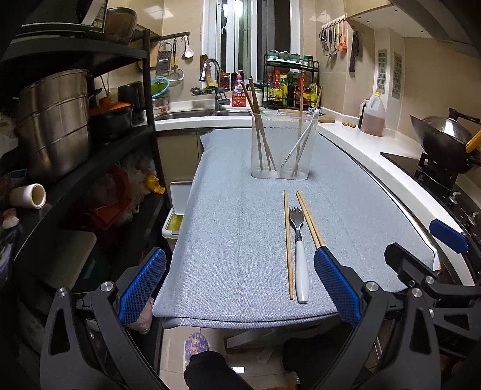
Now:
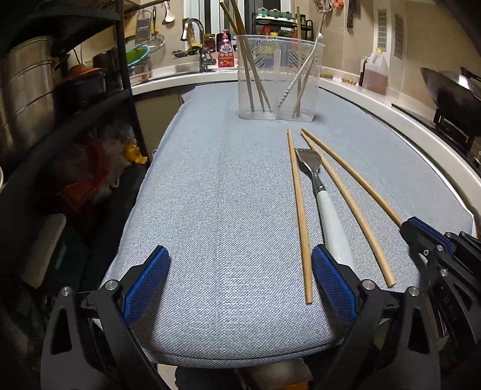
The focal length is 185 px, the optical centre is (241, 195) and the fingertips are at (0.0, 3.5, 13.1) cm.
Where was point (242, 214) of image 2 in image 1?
[252, 252]
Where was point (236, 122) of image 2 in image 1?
[249, 180]
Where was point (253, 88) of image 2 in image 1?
[263, 153]
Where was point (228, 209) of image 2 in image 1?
[245, 249]
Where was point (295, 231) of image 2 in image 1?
[281, 262]
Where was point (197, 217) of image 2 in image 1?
[227, 253]
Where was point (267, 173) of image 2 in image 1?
[268, 227]
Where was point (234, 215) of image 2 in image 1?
[248, 253]
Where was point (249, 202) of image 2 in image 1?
[257, 246]
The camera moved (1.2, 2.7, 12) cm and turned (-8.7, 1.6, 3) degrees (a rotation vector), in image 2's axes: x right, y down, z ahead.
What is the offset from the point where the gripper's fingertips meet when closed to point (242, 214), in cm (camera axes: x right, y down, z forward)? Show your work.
Match in image 1: (252, 252)
Lens distortion: small
Corrected for the turn = (252, 252) rotated by (8.7, -1.6, -3) degrees = (249, 222)
Shift in y = 222 - 214 = 8 px, too small to triangulate
Depth ≈ 14.4 cm
Right of the camera = (x - centre x) * depth / focal length = (242 - 241) * 14.4 / 185 = 0.1 cm
Down from the camera = (y - centre y) * depth / focal length = (214 - 195) * 14.4 / 185 = 1.5 cm
Offset = (right, down, depth) - fingertips = (0.1, 1.5, 14.4) - (0.0, 3.5, 13.1) = (0.1, -2.0, 1.3) cm
Between the fingers? no
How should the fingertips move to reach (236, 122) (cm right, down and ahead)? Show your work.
Match in image 1: (249, 180)
Lens distortion: too large to triangulate
Depth ≈ 30.0 cm
Right of the camera ≈ -0.7 cm
Down from the camera ≈ -12.5 cm
Offset = (right, down, depth) - fingertips = (-0.7, -12.5, 30.0) - (0.0, 3.5, 13.1) = (-0.7, -16.0, 16.9) cm
Between the fingers? no
